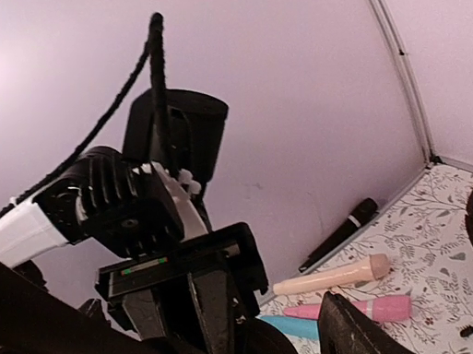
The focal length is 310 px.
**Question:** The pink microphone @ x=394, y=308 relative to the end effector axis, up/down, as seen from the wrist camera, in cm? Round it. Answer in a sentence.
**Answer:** I'd say 29 cm down.

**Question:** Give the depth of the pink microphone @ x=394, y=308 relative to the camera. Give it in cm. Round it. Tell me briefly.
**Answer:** Roughly 38 cm from the viewpoint.

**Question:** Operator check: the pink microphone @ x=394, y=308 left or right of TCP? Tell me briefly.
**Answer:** Confirmed: right.

